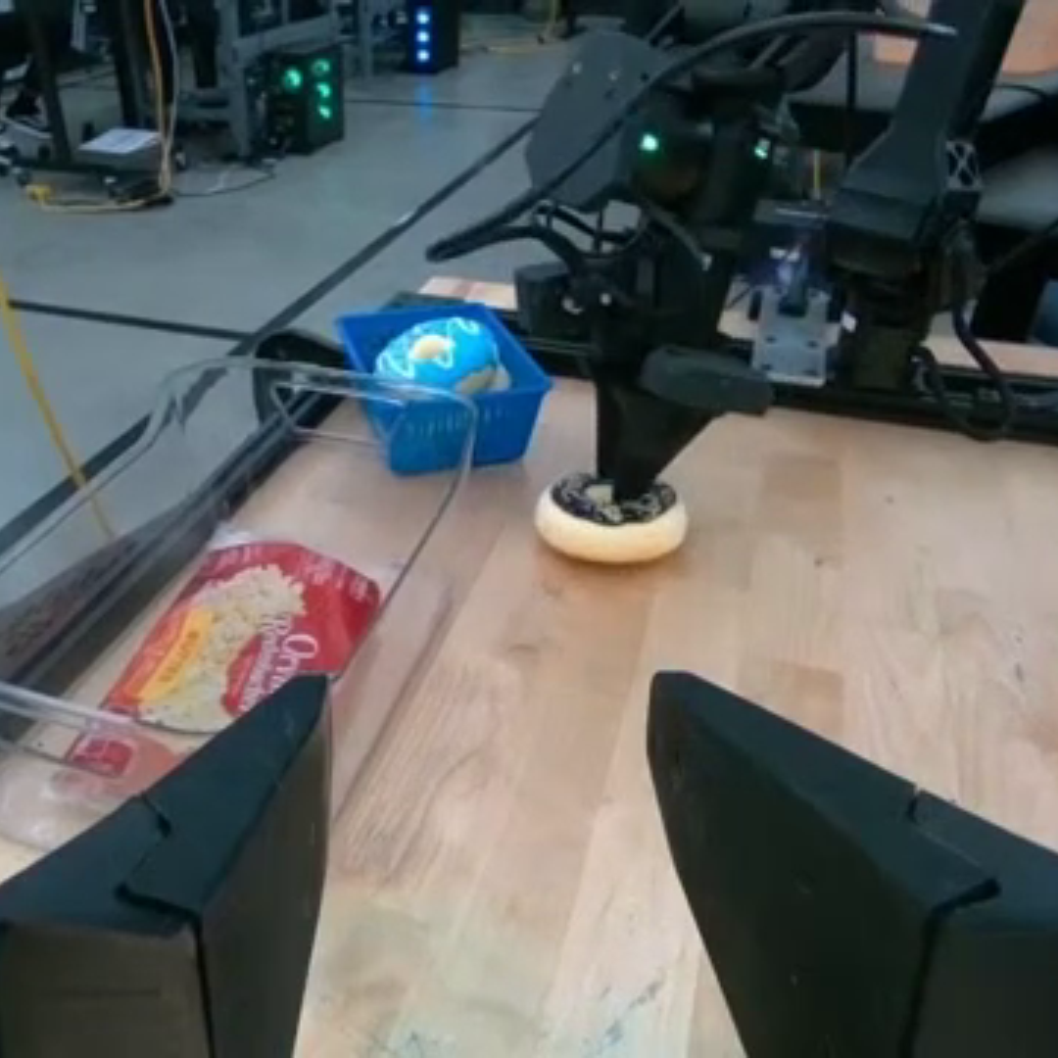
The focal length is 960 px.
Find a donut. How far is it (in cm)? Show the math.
Pixel: (615, 533)
Opposite edges: (536, 511), (684, 530)
Size in pixels = √((684 − 536)² + (530 − 511)²) = 149 px
Actual size ≈ 8.2 cm
Depth = focal length × actual size ÷ size in pixels = 960 × 8.2 ÷ 149 = 52.8 cm
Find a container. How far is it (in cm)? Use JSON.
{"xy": [251, 459], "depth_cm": 59.7}
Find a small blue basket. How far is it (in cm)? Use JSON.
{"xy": [421, 427], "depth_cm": 58.5}
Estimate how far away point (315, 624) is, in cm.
45.1
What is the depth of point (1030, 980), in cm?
5.0
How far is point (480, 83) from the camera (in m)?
5.893
